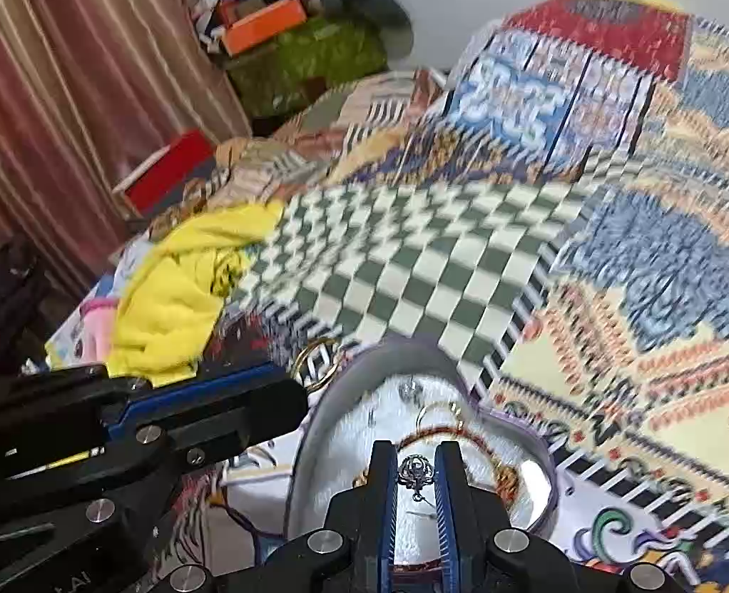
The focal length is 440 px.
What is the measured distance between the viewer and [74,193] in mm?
1360

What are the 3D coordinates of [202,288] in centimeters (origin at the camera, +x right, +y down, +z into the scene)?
(-16.9, -1.1, 44.1)

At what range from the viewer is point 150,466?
0.086m

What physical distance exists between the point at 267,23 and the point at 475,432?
1459 millimetres

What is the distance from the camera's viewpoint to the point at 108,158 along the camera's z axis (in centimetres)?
145.4

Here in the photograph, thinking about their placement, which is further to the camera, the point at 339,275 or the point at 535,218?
the point at 339,275

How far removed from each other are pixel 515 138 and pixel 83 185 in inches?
62.09

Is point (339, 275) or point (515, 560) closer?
point (515, 560)

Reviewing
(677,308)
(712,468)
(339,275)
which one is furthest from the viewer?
(339,275)

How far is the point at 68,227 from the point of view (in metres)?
1.376

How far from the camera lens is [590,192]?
225 mm

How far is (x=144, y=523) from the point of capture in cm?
7.3

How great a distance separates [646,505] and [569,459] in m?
0.037

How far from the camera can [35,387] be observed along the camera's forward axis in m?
0.114

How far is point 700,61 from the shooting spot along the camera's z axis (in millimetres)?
370

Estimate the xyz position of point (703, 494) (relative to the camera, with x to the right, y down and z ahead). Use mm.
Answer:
(117, 66, 107)

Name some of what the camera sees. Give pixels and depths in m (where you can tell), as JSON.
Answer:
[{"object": "red-and-gold beaded bracelet", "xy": [506, 484]}, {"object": "striped curtain", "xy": [30, 55]}, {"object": "heart-shaped box", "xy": [315, 440], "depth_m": 0.168}, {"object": "small silver filigree earring", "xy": [415, 472]}, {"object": "patterned bedspread", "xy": [672, 340], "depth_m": 0.146}]

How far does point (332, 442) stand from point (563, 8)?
614 millimetres
